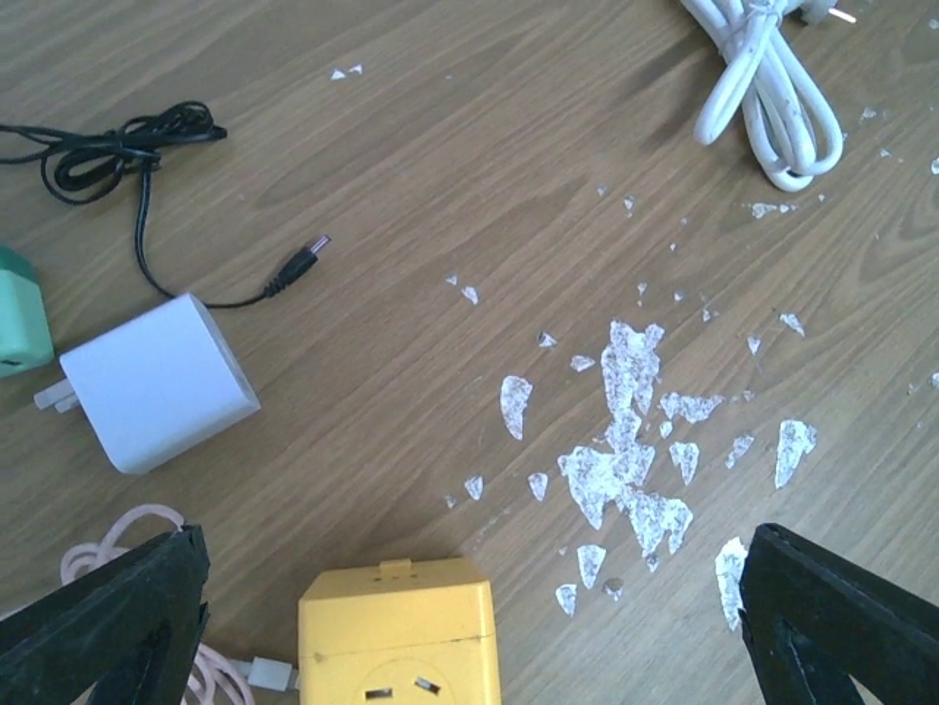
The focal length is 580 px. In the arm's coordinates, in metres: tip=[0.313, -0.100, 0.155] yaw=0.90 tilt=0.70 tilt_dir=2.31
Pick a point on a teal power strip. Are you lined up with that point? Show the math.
Teal power strip: at (24, 326)
Where the gripper would land, going straight down: (425, 527)
Offset right in the picture ≈ -0.150 m
Offset up in the picture ≈ 0.074 m
Picture right, in the arm's axes = (cos(yaw), sin(yaw)) = (cos(0.90), sin(0.90)) = (0.622, 0.783)
Picture up, in the arm's axes = (-sin(yaw), cos(yaw)) = (-0.783, 0.622)
Move = offset right × picture right + offset up × picture up = -0.150 × (0.622, 0.783) + 0.074 × (-0.783, 0.622) = (-0.151, -0.071) m
New position = tip + move = (0.313, -0.100) + (-0.151, -0.071) = (0.162, -0.171) m
Length of the move = √((-0.151)² + (-0.071)²) = 0.167 m
Lined up (within 0.02 m)? 0.167 ≥ 0.02, so no
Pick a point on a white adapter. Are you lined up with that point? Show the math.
White adapter: at (157, 382)
Where the gripper would land, going straight down: (425, 527)
Offset right in the picture ≈ -0.098 m
Offset up in the picture ≈ 0.053 m
Picture right, in the arm's axes = (cos(yaw), sin(yaw)) = (cos(0.90), sin(0.90)) = (0.622, 0.783)
Picture up, in the arm's axes = (-sin(yaw), cos(yaw)) = (-0.783, 0.622)
Move = offset right × picture right + offset up × picture up = -0.098 × (0.622, 0.783) + 0.053 × (-0.783, 0.622) = (-0.102, -0.044) m
New position = tip + move = (0.313, -0.100) + (-0.102, -0.044) = (0.211, -0.144) m
Length of the move = √((-0.102)² + (-0.044)²) = 0.111 m
Lined up (within 0.02 m)? 0.111 ≥ 0.02, so no
